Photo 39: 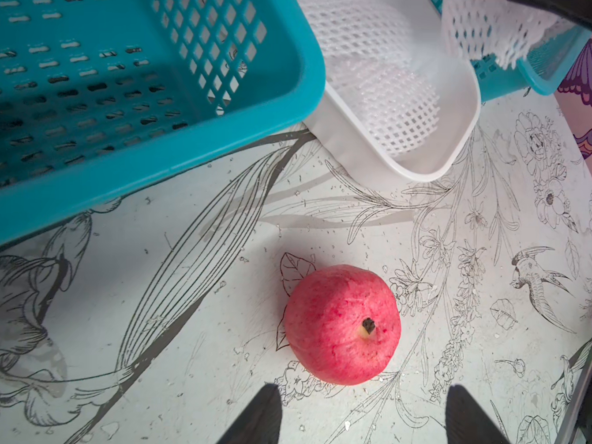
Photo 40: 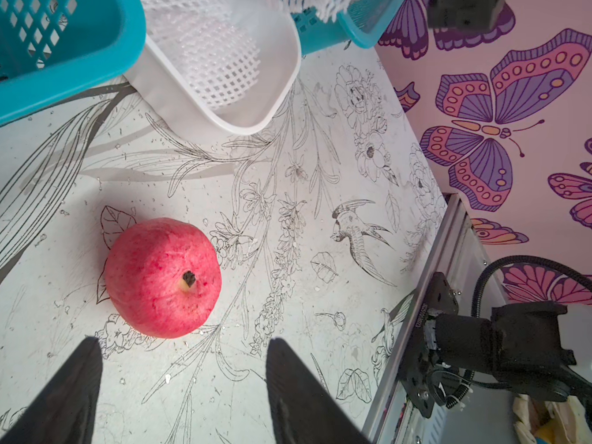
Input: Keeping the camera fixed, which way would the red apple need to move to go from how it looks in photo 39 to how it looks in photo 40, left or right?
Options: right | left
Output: left
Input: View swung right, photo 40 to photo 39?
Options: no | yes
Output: no
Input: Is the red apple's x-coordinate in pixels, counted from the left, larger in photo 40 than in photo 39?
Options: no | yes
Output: no
